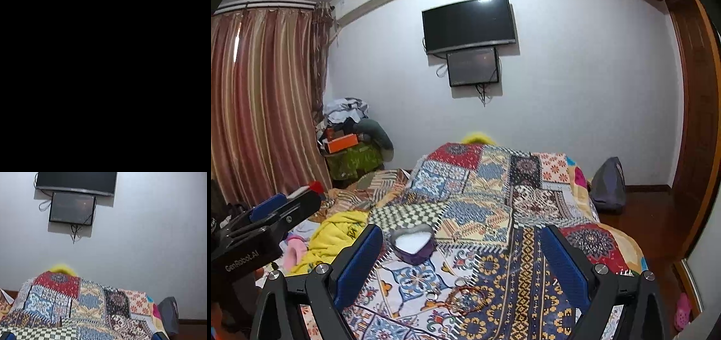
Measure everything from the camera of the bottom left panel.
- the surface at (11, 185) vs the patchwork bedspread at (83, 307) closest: patchwork bedspread at (83, 307)
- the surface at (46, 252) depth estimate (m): 1.57
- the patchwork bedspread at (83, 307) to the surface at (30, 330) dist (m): 0.37
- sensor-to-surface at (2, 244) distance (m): 1.49
